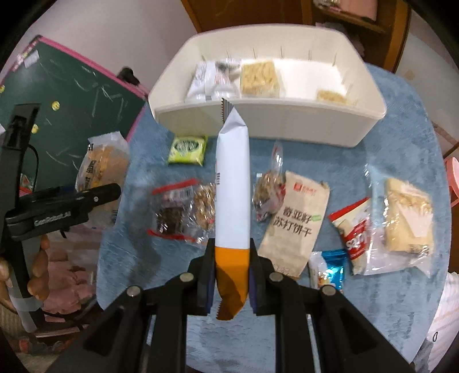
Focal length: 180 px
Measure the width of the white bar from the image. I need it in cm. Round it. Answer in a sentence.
I'd put it at 2 centimetres.

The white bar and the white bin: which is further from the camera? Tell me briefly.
the white bin

